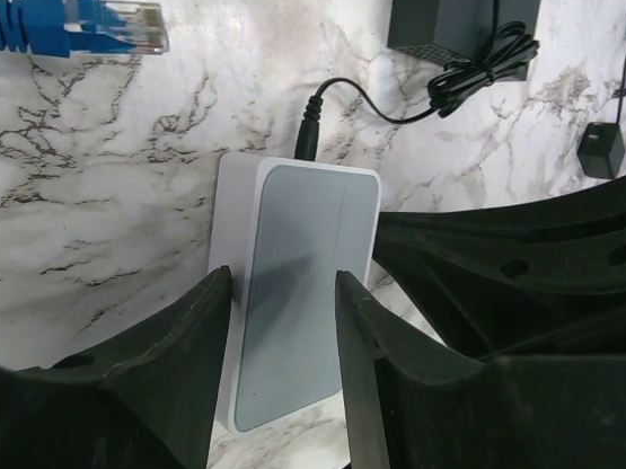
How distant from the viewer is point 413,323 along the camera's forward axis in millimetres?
276

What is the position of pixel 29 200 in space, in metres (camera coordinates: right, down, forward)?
(-0.079, -0.010, 0.120)

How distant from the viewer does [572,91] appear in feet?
1.232

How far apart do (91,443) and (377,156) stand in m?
0.185

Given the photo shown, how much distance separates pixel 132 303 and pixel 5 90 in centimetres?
7.3

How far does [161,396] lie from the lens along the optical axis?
72mm

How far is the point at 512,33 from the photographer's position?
0.720 feet

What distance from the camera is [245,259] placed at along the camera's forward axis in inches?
5.76

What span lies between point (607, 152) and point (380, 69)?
11.82 inches

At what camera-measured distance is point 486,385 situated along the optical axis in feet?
0.116

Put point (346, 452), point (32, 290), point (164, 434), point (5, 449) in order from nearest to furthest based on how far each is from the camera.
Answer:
point (5, 449), point (164, 434), point (32, 290), point (346, 452)

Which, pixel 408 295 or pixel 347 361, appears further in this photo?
pixel 408 295

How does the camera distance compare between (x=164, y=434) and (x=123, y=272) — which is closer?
(x=164, y=434)

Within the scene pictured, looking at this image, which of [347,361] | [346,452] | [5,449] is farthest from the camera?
[346,452]

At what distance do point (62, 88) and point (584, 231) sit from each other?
165 mm

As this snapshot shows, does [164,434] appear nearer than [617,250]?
Yes

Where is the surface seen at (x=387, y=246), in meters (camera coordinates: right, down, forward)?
(0.033, 0.005, 0.195)

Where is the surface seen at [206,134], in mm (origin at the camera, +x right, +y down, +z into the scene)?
(-37, -35, 152)

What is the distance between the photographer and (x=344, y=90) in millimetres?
193

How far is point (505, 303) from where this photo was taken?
16.9cm

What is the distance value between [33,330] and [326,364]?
109 millimetres

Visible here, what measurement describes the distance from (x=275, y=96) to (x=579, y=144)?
1.186ft

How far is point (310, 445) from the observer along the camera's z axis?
23.3 cm
